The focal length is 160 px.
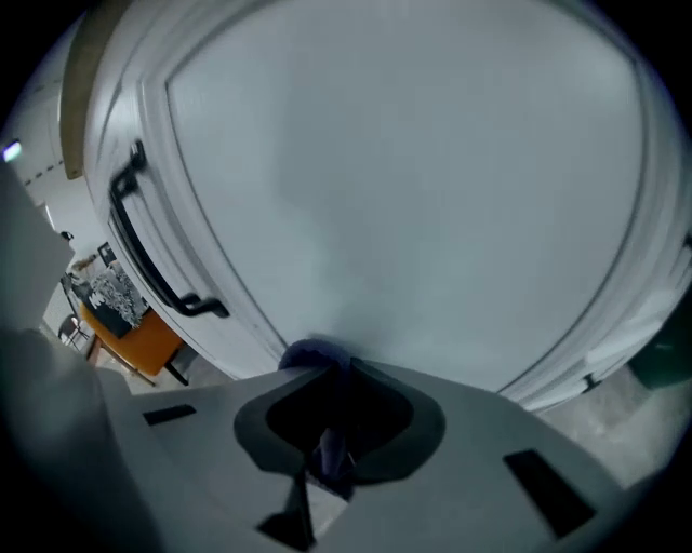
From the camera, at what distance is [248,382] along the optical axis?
7.0 cm

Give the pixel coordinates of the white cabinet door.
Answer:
[411, 193]

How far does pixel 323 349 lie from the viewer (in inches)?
4.10

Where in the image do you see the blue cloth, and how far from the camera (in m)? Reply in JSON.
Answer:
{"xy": [311, 354], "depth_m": 0.104}

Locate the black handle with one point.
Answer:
(136, 245)

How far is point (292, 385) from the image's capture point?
73 mm
